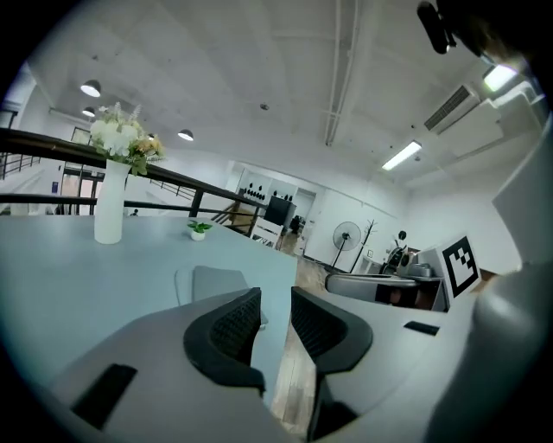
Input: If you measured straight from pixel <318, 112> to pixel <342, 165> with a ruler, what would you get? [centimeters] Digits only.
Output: 166
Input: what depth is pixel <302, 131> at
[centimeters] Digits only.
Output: 350
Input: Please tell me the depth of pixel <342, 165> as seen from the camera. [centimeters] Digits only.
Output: 343
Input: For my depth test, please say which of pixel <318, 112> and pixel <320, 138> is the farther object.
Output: pixel <320, 138>
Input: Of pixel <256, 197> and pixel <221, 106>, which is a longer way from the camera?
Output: pixel <256, 197>
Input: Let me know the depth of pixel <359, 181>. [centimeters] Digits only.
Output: 334
